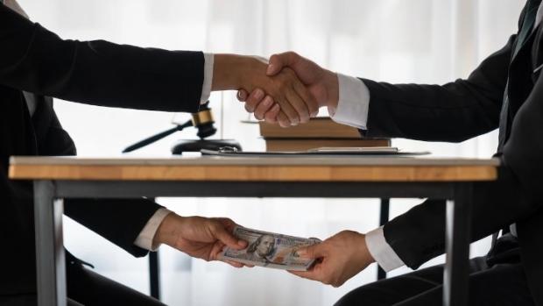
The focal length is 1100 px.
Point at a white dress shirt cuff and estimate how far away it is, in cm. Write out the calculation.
Pixel: (351, 103)
Opposite edges: (350, 76), (353, 126)
Apparent size = √((353 - 350)² + (126 - 76)²) = 50 px
Real size ≈ 8.9 cm
Distance from the camera = focal length · real size / apparent size = 1100 · 8.9 / 50 = 195.8 cm
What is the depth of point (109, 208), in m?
1.811
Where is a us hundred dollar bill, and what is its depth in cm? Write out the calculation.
Pixel: (270, 250)
Opposite edges: (226, 247), (313, 259)
Apparent size = √((313 - 226)² + (259 - 247)²) = 88 px
Real size ≈ 12.9 cm
Distance from the camera = focal length · real size / apparent size = 1100 · 12.9 / 88 = 161.2 cm
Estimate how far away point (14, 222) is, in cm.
162.2
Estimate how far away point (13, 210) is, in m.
1.626
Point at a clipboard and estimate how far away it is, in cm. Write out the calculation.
Pixel: (316, 152)
Opposite edges: (200, 152), (428, 152)
Apparent size = 428 - 200 = 228 px
Real size ≈ 29.8 cm
Distance from the camera = focal length · real size / apparent size = 1100 · 29.8 / 228 = 143.8 cm
